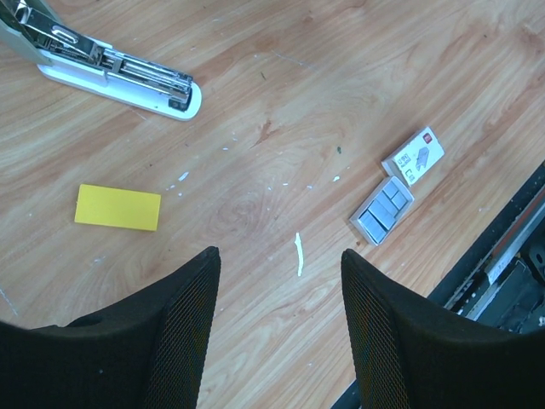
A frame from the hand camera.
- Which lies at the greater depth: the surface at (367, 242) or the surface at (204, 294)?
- The surface at (367, 242) is more distant.
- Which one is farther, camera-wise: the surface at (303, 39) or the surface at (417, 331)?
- The surface at (303, 39) sits farther back.
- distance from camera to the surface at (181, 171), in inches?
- About 10.6 inches from the camera.
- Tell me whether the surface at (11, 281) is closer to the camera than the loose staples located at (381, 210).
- Yes.
